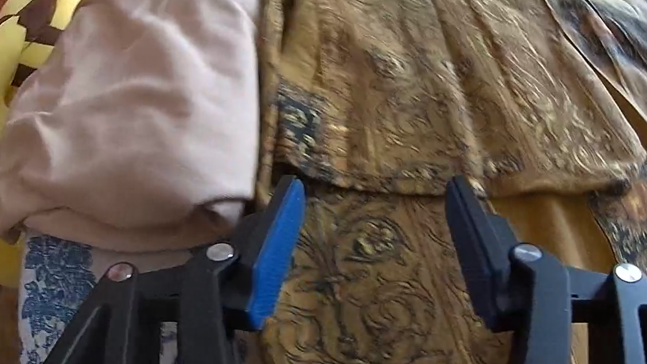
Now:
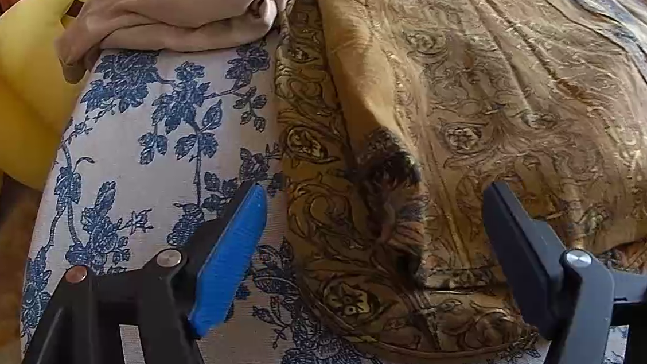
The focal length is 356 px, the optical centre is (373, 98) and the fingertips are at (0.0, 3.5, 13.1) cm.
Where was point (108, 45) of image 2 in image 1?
[31, 225]
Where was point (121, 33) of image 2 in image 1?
[40, 218]
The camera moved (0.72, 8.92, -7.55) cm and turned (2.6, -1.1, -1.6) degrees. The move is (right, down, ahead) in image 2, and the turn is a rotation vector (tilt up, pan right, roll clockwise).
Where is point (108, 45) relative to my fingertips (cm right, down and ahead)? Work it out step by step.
Same point in image 1: (31, 225)
Lens distortion: too large to triangulate
Depth ≈ 17.0 cm
Right of the camera ≈ -16.1 cm
Down from the camera ≈ -3.2 cm
Offset = (right, down, depth) − fingertips = (-16.1, -3.2, 17.0) − (0.0, 3.5, 13.1) = (-16.1, -6.7, 3.9) cm
If I closed now, would that point be between the fingertips? no
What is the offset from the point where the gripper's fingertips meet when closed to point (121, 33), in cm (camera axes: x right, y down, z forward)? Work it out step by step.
Same point in image 1: (40, 218)
Lens distortion: too large to triangulate
Depth ≈ 16.9 cm
Right of the camera ≈ -14.9 cm
Down from the camera ≈ -3.8 cm
Offset = (right, down, depth) − fingertips = (-14.9, -3.8, 16.9) − (0.0, 3.5, 13.1) = (-14.9, -7.3, 3.8) cm
If I closed now, would that point be between the fingertips? no
